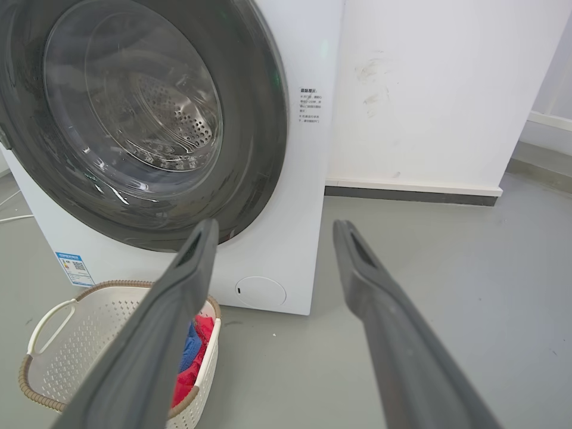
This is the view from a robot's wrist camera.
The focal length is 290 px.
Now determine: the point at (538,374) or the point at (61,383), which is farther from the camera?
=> point at (538,374)
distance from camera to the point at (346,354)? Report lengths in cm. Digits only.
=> 64.4
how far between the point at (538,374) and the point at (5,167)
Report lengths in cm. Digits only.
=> 190.5
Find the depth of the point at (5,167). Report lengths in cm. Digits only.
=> 117.4
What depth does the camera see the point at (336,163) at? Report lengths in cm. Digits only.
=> 109.7
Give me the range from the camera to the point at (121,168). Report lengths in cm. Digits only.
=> 54.4
